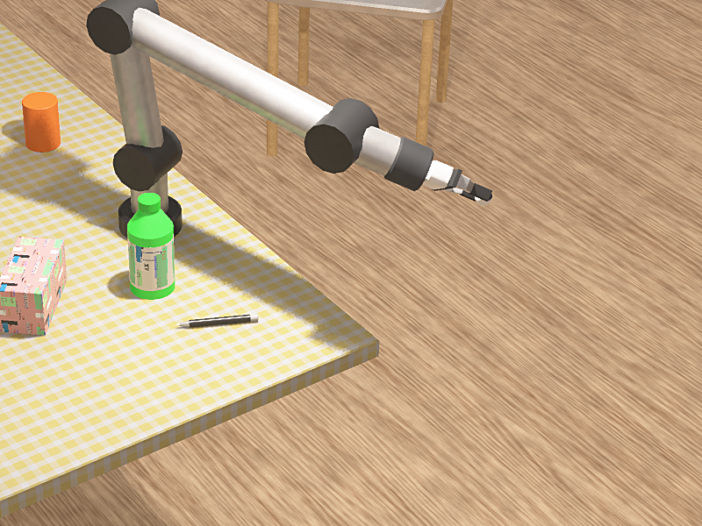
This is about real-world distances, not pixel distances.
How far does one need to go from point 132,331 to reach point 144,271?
0.089 meters

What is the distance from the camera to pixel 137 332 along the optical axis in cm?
234.1

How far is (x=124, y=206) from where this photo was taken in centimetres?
253.2

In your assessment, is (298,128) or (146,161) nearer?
(298,128)

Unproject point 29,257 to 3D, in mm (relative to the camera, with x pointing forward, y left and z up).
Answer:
(2358, 435, 8)

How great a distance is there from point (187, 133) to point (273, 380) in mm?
2322

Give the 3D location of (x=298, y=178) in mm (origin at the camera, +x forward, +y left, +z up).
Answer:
(4352, 130, 212)

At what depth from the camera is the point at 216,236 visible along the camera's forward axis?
253.8 centimetres

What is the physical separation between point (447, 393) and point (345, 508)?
420mm

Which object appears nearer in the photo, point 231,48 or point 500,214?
point 500,214

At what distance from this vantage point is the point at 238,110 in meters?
4.624

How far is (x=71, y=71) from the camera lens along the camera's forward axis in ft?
15.646

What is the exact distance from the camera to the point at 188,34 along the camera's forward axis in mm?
2314

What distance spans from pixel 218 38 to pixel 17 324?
8.968 feet

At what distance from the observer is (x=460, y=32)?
198.13 inches

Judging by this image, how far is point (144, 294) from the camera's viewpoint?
94.49 inches

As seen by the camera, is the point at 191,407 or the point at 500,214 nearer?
the point at 191,407
